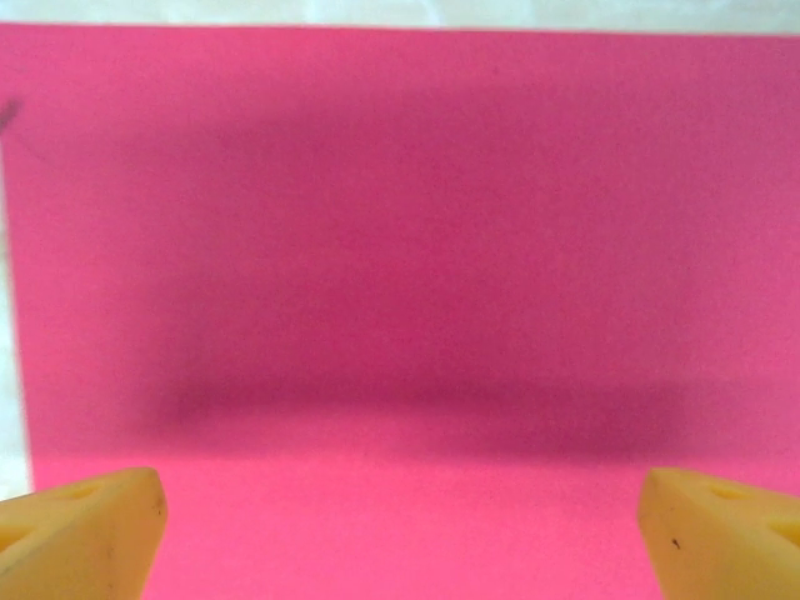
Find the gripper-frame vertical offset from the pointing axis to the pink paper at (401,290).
28 mm up
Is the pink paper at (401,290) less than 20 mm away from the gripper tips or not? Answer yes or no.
no
